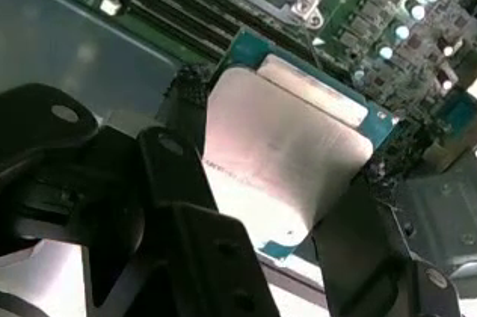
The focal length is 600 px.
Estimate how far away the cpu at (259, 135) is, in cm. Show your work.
Actual size: about 4.2 cm
Edges: (207, 97), (340, 194)
Size in pixels = sqrt((340 - 207)^2 + (194 - 97)^2) = 165 px
Distance = focal length * actual size / size in pixels = 600 * 4.2 / 165 = 15.3 cm
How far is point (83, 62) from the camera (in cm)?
32.0
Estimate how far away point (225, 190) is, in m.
0.151
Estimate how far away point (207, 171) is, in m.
0.148
